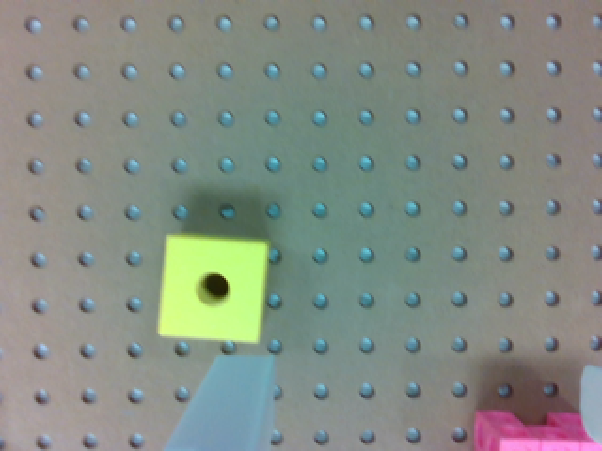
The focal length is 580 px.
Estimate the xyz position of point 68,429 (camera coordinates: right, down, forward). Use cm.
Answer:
(-12.8, 11.2, 31.8)

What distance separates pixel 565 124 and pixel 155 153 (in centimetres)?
22.3

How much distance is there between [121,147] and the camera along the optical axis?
313mm

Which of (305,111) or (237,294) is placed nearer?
(237,294)

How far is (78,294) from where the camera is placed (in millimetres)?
315

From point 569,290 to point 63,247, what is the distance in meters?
0.277

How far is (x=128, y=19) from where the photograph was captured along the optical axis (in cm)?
31.0

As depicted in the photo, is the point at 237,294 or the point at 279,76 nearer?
the point at 237,294

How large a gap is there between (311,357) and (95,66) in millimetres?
196

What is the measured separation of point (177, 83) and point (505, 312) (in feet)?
0.714

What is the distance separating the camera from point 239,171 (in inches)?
12.36

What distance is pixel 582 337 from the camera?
32.0 centimetres

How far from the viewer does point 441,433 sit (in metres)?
0.321

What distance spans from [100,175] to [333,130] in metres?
0.128

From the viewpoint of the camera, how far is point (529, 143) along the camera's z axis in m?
0.316

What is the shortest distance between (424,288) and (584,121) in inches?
4.94

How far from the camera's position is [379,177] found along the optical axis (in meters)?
0.315

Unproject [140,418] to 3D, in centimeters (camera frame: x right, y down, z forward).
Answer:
(-8.9, 10.6, 31.8)

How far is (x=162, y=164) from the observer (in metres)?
0.314

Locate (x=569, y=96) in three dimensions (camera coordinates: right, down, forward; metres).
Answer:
(0.144, -0.069, 0.315)

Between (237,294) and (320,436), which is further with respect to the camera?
(320,436)
